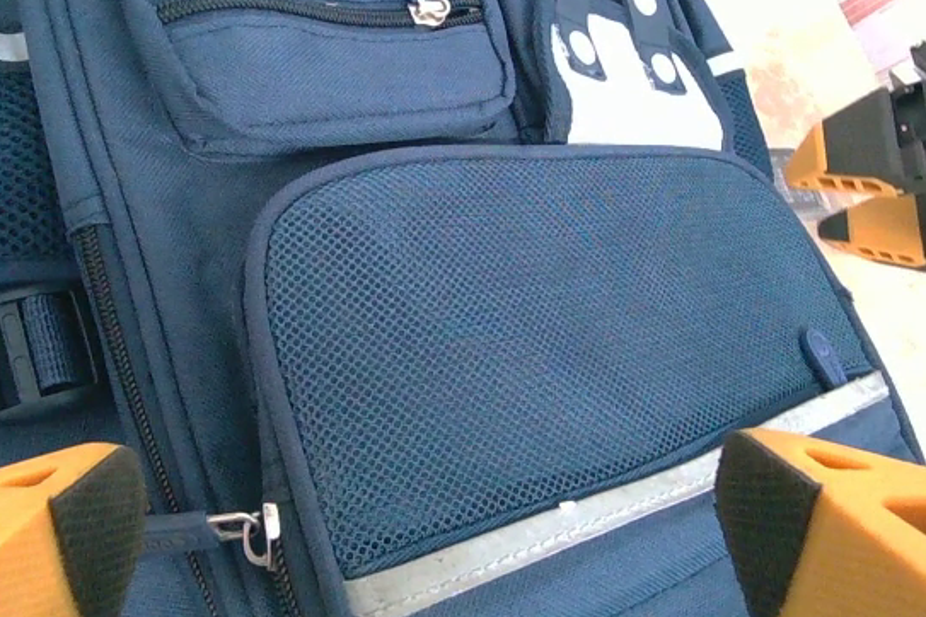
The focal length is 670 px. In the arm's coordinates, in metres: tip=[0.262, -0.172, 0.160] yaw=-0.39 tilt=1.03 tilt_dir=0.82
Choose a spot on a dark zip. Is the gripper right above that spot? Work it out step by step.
Dark zip: pixel (89, 247)
Spot straight below the gripper: (272, 497)
Gap right in the picture ≈ -0.046 m
Gap up in the picture ≈ 0.055 m
Picture right, in the arm's axes = (cos(yaw), sin(yaw)) = (cos(-0.39), sin(-0.39)) = (0.925, -0.380)
Picture up, in the arm's axes = (-sin(yaw), cos(yaw)) = (0.380, 0.925)
Move = gap right × picture right + gap up × picture up = -0.046 × (0.925, -0.380) + 0.055 × (0.380, 0.925) = (-0.022, 0.068) m
Goal = tip + move = (0.262, -0.172) + (-0.022, 0.068) = (0.240, -0.104) m
Length of the move = √((-0.022)² + 0.068²) = 0.071 m
Lined up (within 0.02 m)? 0.071 ≥ 0.02, so no
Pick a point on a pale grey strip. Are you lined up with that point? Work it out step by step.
Pale grey strip: pixel (384, 597)
Spot straight below the gripper: (272, 497)
Gap right in the picture ≈ 0.025 m
Gap up in the picture ≈ -0.018 m
Picture right, in the arm's axes = (cos(yaw), sin(yaw)) = (cos(-0.39), sin(-0.39)) = (0.925, -0.380)
Picture up, in the arm's axes = (-sin(yaw), cos(yaw)) = (0.380, 0.925)
Move = gap right × picture right + gap up × picture up = 0.025 × (0.925, -0.380) + (-0.018) × (0.380, 0.925) = (0.016, -0.026) m
Goal = tip + move = (0.262, -0.172) + (0.016, -0.026) = (0.278, -0.198) m
Length of the move = √(0.016² + (-0.026)²) = 0.031 m
Lined up (within 0.02 m)? 0.031 ≥ 0.02, so no
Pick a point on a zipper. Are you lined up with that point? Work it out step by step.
Zipper: pixel (434, 9)
Spot straight below the gripper: (272, 497)
Gap right in the picture ≈ 0.034 m
Gap up in the picture ≈ 0.149 m
Picture right, in the arm's axes = (cos(yaw), sin(yaw)) = (cos(-0.39), sin(-0.39)) = (0.925, -0.380)
Picture up, in the arm's axes = (-sin(yaw), cos(yaw)) = (0.380, 0.925)
Move = gap right × picture right + gap up × picture up = 0.034 × (0.925, -0.380) + 0.149 × (0.380, 0.925) = (0.088, 0.125) m
Goal = tip + move = (0.262, -0.172) + (0.088, 0.125) = (0.350, -0.047) m
Length of the move = √(0.088² + 0.125²) = 0.153 m
Lined up (within 0.02 m)? 0.153 ≥ 0.02, so no
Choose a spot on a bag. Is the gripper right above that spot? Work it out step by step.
Bag: pixel (399, 234)
Spot straight below the gripper: (272, 497)
Gap right in the picture ≈ 0.025 m
Gap up in the picture ≈ 0.066 m
Picture right, in the arm's axes = (cos(yaw), sin(yaw)) = (cos(-0.39), sin(-0.39)) = (0.925, -0.380)
Picture up, in the arm's axes = (-sin(yaw), cos(yaw)) = (0.380, 0.925)
Move = gap right × picture right + gap up × picture up = 0.025 × (0.925, -0.380) + 0.066 × (0.380, 0.925) = (0.048, 0.052) m
Goal = tip + move = (0.262, -0.172) + (0.048, 0.052) = (0.310, -0.120) m
Length of the move = √(0.048² + 0.052²) = 0.071 m
Lined up (within 0.02 m)? 0.071 ≥ 0.02, so no
